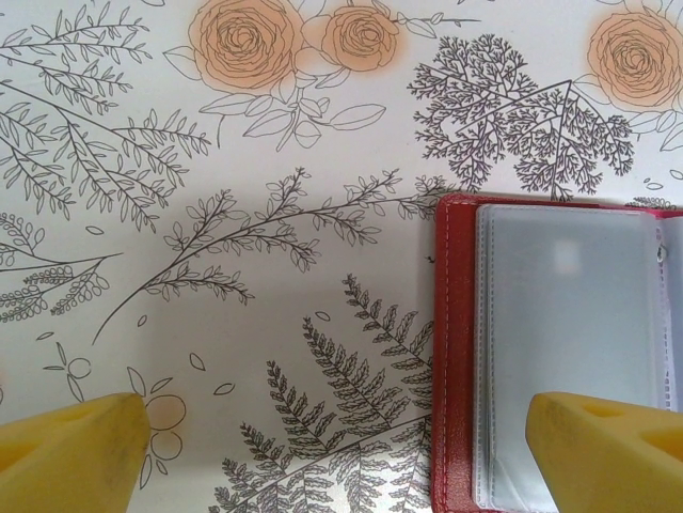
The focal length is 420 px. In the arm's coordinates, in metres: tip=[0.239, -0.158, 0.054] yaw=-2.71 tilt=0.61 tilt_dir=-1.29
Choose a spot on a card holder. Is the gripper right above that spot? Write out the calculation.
Card holder: pixel (572, 307)
Spot straight below the gripper: (339, 382)
Error right in the picture ~ 0.078 m
Error up in the picture ~ 0.023 m
Picture right, in the arm's axes = (cos(yaw), sin(yaw)) = (cos(-2.71), sin(-2.71)) = (-0.908, -0.418)
Picture up, in the arm's axes = (-sin(yaw), cos(yaw)) = (0.418, -0.908)
Move = error right * picture right + error up * picture up = 0.078 * (-0.908, -0.418) + 0.023 * (0.418, -0.908) = (-0.061, -0.053) m
Target = tip + move = (0.239, -0.158) + (-0.061, -0.053) = (0.178, -0.211) m
Distance to move = sqrt((-0.061)**2 + (-0.053)**2) = 0.081 m
Lined up (within 0.02 m)? 0.081 >= 0.02, so no
